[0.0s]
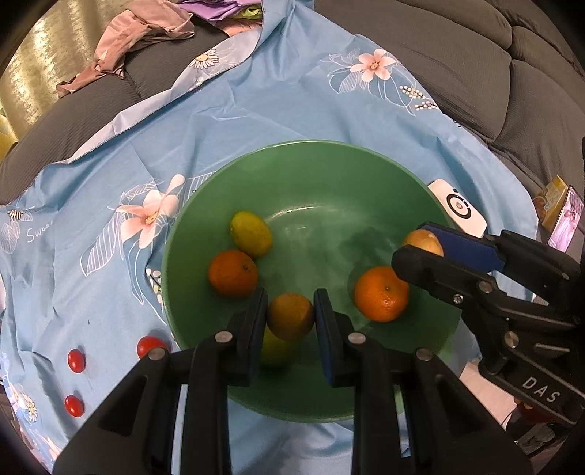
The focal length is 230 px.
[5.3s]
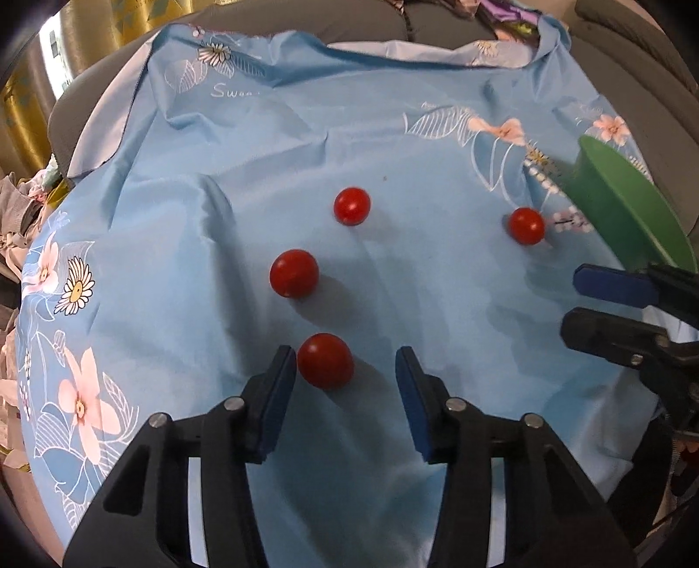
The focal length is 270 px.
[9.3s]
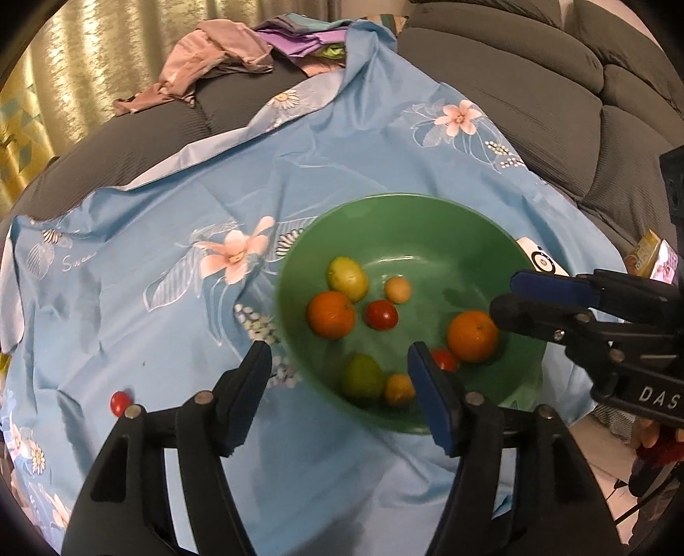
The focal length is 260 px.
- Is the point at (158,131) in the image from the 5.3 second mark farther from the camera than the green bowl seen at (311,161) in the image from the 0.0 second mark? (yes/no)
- yes
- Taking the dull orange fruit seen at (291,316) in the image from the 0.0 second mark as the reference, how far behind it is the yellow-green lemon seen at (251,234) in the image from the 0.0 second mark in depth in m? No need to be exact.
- 0.09 m
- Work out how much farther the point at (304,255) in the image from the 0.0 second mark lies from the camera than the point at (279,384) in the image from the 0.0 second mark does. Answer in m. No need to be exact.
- 0.08 m
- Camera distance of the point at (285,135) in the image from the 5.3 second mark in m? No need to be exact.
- 0.20 m
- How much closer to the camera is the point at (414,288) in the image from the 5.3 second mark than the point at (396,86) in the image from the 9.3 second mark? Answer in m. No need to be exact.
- 0.36 m
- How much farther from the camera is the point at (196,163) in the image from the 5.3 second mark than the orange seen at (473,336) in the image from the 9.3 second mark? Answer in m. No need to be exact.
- 0.03 m
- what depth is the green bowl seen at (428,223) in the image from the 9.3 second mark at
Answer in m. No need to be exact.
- 0.25 m
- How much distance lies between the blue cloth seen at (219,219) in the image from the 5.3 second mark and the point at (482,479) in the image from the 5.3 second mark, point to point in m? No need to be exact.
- 0.20 m
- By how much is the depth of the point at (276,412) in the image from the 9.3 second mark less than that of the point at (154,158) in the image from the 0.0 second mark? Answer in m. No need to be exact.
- 0.11 m
